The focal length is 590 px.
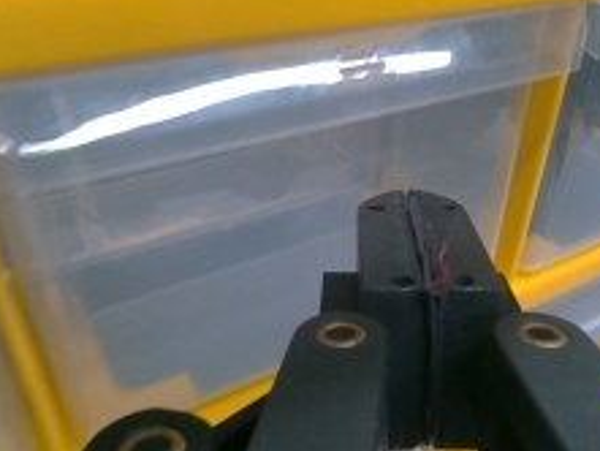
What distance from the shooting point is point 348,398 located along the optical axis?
0.208 ft

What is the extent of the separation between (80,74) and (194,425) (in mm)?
48

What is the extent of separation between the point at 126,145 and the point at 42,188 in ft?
0.044

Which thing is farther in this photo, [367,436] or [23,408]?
[23,408]

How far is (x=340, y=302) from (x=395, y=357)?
13 mm

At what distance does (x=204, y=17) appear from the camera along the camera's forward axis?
0.084 m

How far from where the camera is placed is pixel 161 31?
3.23 inches

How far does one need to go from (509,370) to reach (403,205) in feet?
0.189

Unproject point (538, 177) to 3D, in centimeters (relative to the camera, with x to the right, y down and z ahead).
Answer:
(6.3, -1.2, 14.9)

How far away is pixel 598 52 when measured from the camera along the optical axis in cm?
12.5

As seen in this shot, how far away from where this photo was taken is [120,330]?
114mm

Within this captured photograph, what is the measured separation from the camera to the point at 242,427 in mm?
70

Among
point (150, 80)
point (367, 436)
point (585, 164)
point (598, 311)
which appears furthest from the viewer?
point (598, 311)

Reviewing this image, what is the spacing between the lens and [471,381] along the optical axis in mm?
84

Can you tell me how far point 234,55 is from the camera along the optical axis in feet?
0.295

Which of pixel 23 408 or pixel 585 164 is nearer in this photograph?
pixel 23 408

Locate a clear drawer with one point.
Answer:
[245, 215]

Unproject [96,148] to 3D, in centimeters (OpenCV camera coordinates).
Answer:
(-2.9, -1.1, 8.7)
